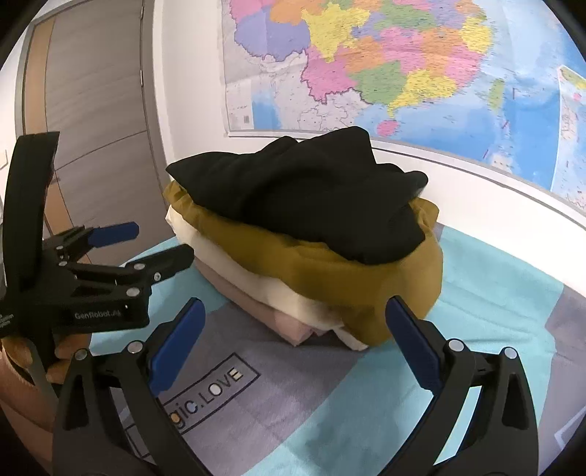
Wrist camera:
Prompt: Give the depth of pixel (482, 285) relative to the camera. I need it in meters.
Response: 0.243 metres

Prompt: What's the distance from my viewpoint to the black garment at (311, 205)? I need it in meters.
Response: 0.194 metres

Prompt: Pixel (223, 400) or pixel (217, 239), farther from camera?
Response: pixel (217, 239)

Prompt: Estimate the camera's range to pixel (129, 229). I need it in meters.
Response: 0.183 metres

